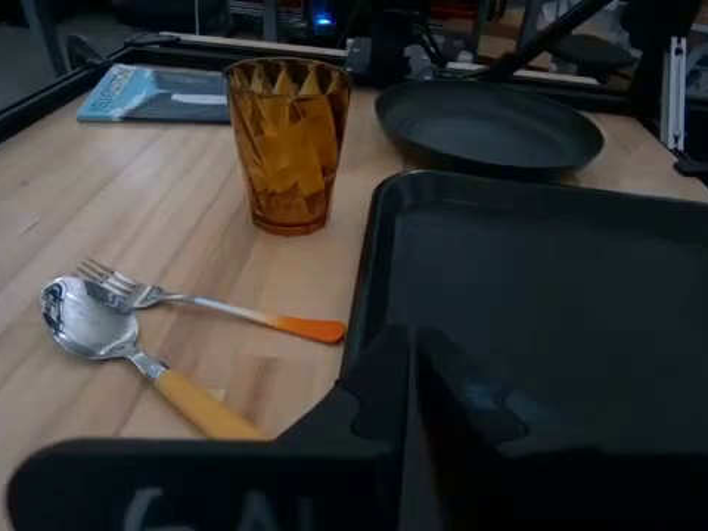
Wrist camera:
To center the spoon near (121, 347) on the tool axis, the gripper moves 5.9 inches left and 2.9 inches down.
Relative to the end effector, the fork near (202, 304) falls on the left.
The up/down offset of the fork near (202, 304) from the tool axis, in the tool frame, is 2.6 inches down.
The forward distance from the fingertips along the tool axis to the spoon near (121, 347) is 5.3 inches.
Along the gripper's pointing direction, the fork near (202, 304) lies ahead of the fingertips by 6.9 inches.
